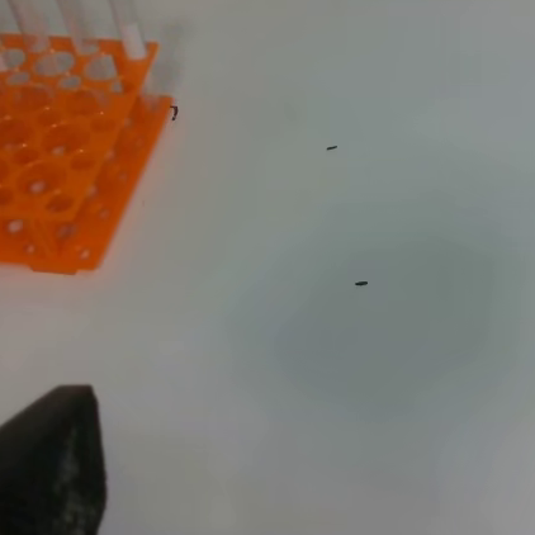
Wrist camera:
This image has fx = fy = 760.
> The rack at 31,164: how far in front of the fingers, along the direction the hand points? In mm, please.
345
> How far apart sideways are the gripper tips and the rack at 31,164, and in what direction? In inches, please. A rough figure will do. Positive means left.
8
